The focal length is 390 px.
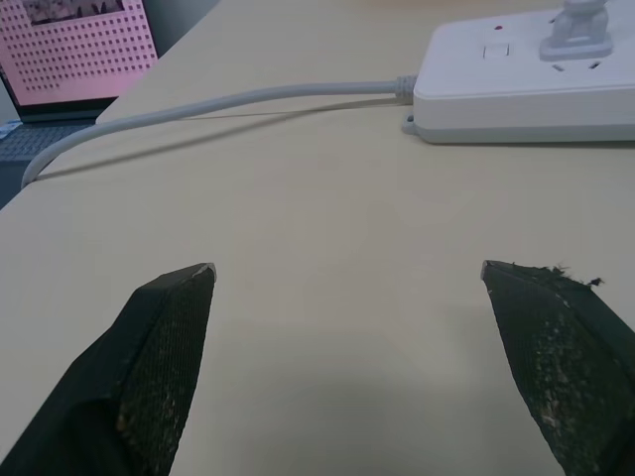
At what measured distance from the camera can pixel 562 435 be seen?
0.228 ft

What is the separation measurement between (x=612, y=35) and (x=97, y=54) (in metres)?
0.993

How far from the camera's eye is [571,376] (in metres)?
0.067

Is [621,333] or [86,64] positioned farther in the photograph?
[86,64]

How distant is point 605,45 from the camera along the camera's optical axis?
18.6 cm

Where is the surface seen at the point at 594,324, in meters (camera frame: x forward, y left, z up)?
(0.064, -0.046, -0.014)

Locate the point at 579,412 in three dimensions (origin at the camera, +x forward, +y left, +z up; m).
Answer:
(0.065, -0.044, -0.029)

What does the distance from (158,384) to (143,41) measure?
0.994 m

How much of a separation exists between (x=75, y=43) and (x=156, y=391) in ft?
3.494

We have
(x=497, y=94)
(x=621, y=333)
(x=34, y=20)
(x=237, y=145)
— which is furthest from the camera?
(x=34, y=20)

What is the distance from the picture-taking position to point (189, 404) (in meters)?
0.082

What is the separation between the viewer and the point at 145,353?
0.063m

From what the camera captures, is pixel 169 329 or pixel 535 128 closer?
pixel 169 329

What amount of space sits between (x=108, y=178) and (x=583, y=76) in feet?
0.885

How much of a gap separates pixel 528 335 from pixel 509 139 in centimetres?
14.7

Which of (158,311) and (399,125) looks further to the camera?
(399,125)

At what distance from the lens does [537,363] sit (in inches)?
3.00

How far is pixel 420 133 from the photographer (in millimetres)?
211

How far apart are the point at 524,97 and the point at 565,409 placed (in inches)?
6.11

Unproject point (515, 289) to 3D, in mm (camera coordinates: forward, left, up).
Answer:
(84, -43, -11)

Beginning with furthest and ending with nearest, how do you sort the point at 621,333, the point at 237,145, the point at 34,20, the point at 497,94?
the point at 34,20 → the point at 237,145 → the point at 497,94 → the point at 621,333

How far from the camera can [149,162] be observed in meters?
0.255

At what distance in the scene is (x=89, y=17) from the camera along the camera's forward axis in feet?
2.788
